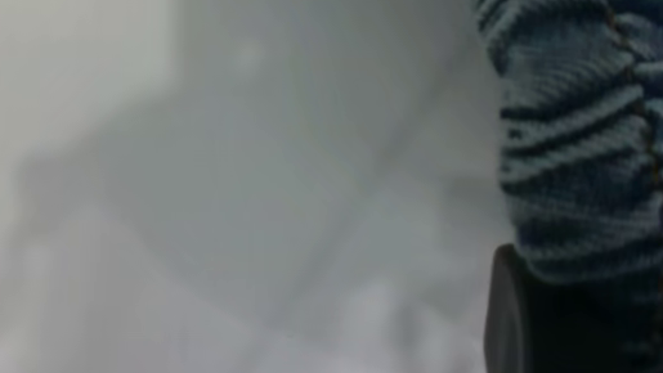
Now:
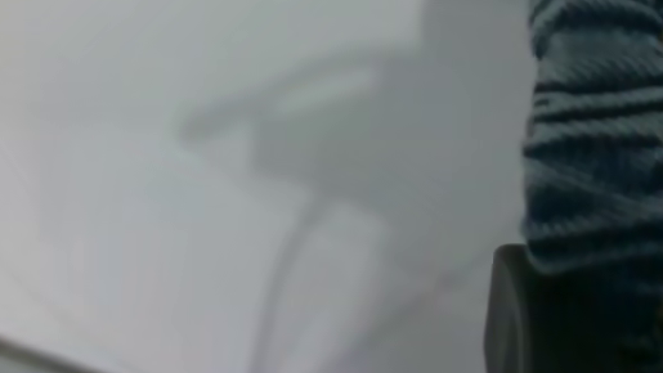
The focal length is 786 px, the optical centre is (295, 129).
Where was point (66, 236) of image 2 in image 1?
out of view
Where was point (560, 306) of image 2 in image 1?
on the gripper
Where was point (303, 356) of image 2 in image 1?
out of view
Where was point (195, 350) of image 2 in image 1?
out of view
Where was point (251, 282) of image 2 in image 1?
out of view
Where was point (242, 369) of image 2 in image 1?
out of view
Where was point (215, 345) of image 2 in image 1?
out of view
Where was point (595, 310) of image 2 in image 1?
on the gripper
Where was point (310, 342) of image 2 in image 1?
out of view
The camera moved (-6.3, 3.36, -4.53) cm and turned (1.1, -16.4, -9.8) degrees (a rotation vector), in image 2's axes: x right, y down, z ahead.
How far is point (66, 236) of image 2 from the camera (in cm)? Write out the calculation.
Match in image 1: out of view, so can't triangulate
Depth ≈ 32.7 cm
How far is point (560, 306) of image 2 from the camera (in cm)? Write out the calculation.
Match in image 1: it moves with the camera, so can't triangulate
Depth ≈ 10.4 cm
